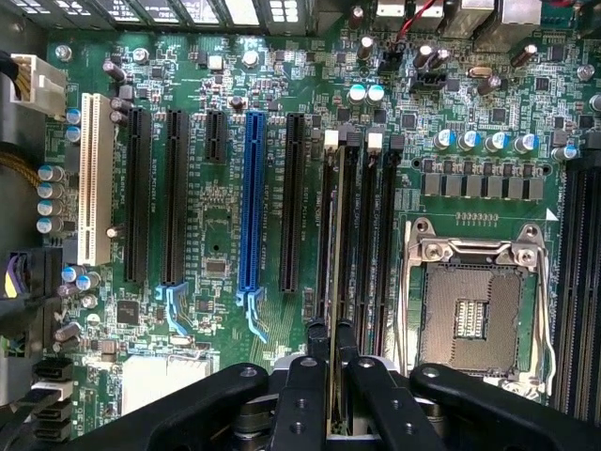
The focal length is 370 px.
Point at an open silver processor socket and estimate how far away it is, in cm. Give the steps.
Pixel: (474, 305)
Endpoints: (396, 303), (548, 311)
Apparent size = √((548 − 396)² + (311 − 303)²) = 152 px
True size ≈ 7.7 cm
Distance = focal length × true size ÷ apparent size = 370 × 7.7 ÷ 152 = 18.7 cm
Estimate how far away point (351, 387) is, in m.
0.11
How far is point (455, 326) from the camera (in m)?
0.19
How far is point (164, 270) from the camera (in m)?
0.19
